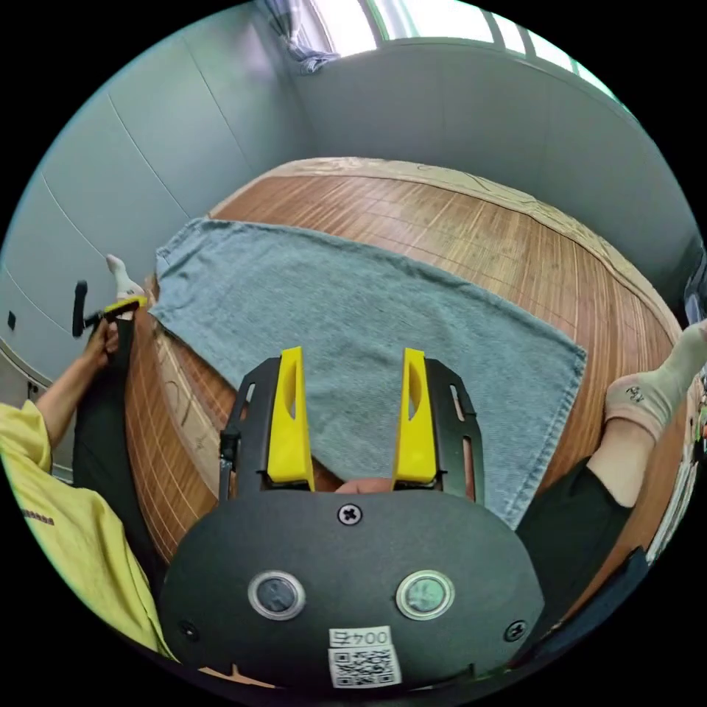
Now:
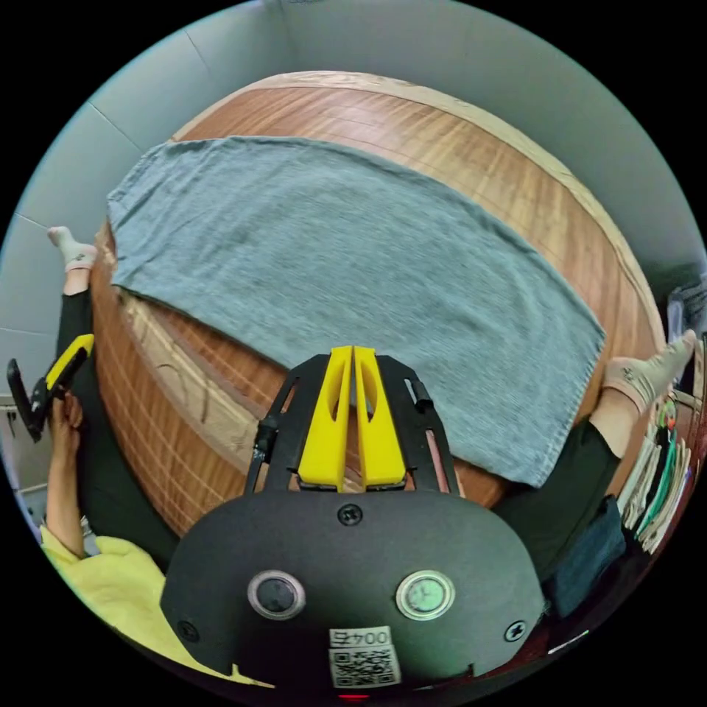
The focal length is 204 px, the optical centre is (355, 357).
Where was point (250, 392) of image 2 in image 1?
[214, 406]
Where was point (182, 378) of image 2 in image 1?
[178, 391]
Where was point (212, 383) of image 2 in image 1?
[194, 397]
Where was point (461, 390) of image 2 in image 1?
[365, 421]
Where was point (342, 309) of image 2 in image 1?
[278, 351]
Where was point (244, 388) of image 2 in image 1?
[211, 403]
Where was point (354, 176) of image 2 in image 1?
[311, 253]
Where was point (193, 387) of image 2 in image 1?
[183, 399]
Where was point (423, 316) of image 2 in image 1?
[336, 354]
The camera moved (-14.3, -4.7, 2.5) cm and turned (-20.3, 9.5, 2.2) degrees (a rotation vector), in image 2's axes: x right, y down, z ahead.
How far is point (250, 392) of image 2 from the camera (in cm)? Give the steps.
Same point in image 1: (214, 406)
Lens distortion: too large to triangulate
Depth: about 22.2 cm
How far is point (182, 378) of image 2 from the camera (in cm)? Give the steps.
Same point in image 1: (178, 391)
Lens distortion: too large to triangulate
Depth: about 22.2 cm
